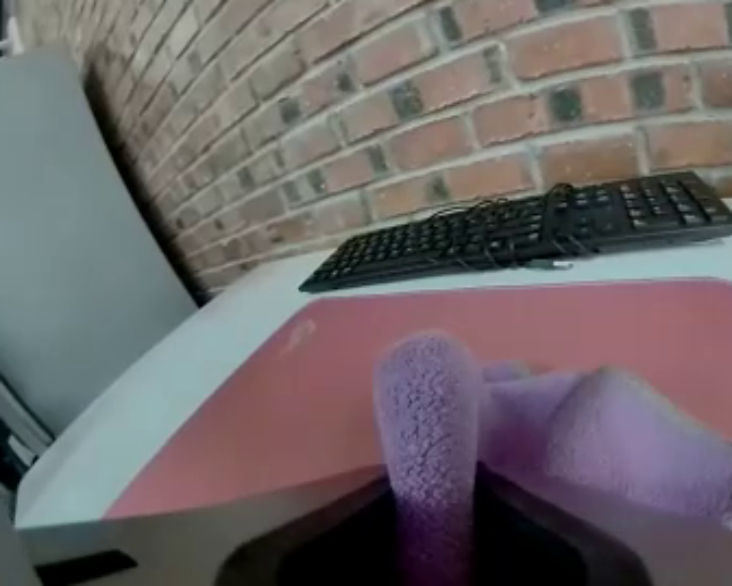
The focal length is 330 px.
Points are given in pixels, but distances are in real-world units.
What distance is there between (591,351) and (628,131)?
0.262 m

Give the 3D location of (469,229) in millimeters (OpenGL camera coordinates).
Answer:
(102, 64, -314)

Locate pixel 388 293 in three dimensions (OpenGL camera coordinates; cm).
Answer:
(2.2, 0.0, -31.8)

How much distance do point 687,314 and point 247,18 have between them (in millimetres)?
620

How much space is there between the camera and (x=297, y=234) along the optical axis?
0.613 metres

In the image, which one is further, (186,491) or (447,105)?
(447,105)

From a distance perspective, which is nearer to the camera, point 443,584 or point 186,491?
point 443,584

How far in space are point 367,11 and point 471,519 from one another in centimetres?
46.7

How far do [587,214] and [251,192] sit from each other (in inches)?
22.48

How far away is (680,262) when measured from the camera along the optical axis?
0.530ft

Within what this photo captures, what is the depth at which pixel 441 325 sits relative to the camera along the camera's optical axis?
0.233 m

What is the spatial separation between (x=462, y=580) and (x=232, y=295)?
599 millimetres

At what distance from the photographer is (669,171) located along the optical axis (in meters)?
0.237

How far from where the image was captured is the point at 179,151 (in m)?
0.676

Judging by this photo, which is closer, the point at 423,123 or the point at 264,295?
the point at 423,123

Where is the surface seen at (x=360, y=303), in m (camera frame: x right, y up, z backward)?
(-0.006, -0.011, -0.324)

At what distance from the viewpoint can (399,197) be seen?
0.450 metres

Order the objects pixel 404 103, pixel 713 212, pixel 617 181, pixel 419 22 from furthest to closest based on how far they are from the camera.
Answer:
pixel 404 103 > pixel 419 22 > pixel 617 181 > pixel 713 212

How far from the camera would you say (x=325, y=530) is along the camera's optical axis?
0.207 feet

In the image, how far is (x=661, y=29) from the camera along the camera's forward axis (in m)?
0.177

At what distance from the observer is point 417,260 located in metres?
0.313

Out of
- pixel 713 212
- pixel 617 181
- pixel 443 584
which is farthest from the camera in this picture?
pixel 617 181

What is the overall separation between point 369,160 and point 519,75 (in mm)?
225
